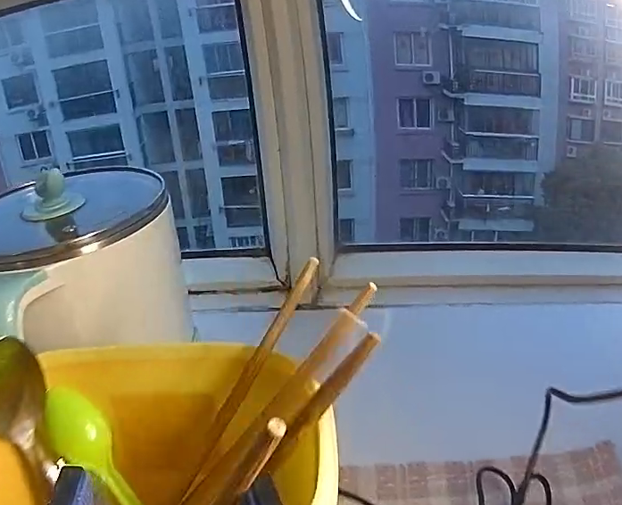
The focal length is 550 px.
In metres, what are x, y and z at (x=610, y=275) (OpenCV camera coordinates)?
(0.332, 0.010, 0.538)

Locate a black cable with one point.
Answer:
(510, 494)

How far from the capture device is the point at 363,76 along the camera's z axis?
1.581ft

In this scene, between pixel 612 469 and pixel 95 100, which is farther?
pixel 95 100

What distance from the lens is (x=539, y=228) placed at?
557 mm

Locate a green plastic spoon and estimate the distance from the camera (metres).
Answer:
(82,432), 0.209 metres

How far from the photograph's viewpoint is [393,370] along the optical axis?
1.415 ft

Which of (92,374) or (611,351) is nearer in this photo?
(92,374)

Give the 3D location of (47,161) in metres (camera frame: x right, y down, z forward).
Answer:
(-0.260, -0.099, 0.509)

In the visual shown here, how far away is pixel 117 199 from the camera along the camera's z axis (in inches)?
14.49

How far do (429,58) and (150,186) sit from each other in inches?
10.94

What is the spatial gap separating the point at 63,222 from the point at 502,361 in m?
0.358

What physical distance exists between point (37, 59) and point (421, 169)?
1.244 feet

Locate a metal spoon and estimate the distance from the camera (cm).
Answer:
(10, 388), 19.1 cm

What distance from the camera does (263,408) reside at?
20.8cm

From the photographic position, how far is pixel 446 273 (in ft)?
1.748

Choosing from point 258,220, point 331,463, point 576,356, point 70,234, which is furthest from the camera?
point 258,220

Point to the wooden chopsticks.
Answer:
(294, 378)

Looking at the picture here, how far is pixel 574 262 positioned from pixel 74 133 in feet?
1.741

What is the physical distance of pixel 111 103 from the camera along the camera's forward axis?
486mm

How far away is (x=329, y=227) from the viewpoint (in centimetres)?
51.5
